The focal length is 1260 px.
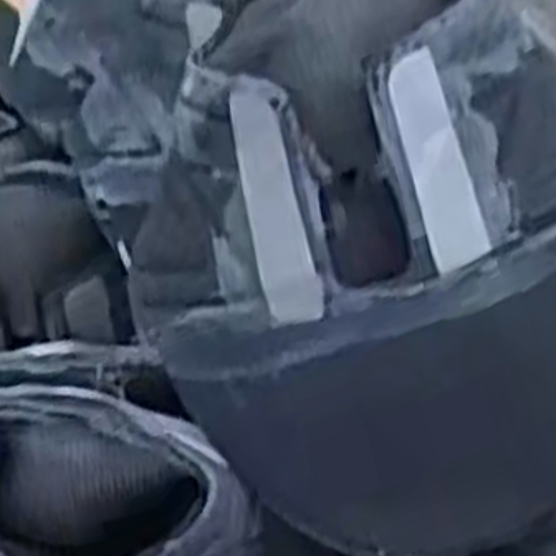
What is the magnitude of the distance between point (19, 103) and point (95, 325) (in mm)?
134

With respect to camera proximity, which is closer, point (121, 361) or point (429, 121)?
point (429, 121)

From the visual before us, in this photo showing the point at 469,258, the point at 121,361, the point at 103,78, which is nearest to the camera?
the point at 469,258

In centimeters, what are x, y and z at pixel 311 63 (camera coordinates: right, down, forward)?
(1.2, -7.6, 44.7)

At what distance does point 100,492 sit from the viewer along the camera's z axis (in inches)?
17.08

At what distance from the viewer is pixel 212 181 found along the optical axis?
0.443 metres

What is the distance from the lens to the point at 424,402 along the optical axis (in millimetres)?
426

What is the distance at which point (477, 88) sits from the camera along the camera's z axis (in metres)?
0.444

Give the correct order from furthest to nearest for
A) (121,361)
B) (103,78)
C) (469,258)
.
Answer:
1. (103,78)
2. (121,361)
3. (469,258)

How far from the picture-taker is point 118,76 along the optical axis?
1.778ft

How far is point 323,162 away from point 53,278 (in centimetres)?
16.9

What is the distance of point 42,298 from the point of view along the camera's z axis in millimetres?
540

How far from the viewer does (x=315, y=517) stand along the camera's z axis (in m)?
0.436

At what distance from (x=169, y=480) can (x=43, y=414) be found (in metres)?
0.048

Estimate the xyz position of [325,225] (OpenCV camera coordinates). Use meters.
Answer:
(0.016, -0.017, 0.422)

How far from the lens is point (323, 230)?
1.385ft

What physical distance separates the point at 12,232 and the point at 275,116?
170mm

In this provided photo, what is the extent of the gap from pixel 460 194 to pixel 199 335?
0.102 meters

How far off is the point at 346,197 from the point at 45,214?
16.2cm

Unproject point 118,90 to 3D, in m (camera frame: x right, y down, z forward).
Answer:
(-0.069, -0.081, 0.537)

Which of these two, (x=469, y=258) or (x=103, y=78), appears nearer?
(x=469, y=258)

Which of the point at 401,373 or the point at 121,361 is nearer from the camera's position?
the point at 401,373

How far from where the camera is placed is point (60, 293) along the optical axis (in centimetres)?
54.1
